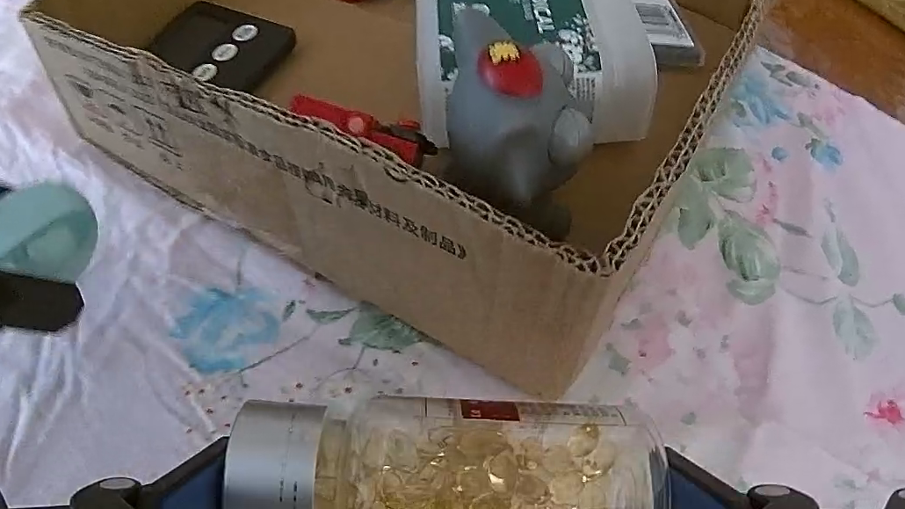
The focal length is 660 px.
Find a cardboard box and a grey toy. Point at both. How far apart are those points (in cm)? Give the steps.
Cardboard box: pixel (524, 308), depth ≈ 16.6 cm
Grey toy: pixel (515, 121), depth ≈ 16.3 cm
Offset across the image ≈ 4.8 cm
Depth offset = 16.6 − 16.3 = 0.3 cm
Total distance = √(offset across the image² + depth offset²) = √(4.8² + 0.3²) = 4.8 cm
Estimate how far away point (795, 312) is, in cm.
22.9
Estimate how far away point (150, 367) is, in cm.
21.3
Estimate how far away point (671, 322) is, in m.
0.226
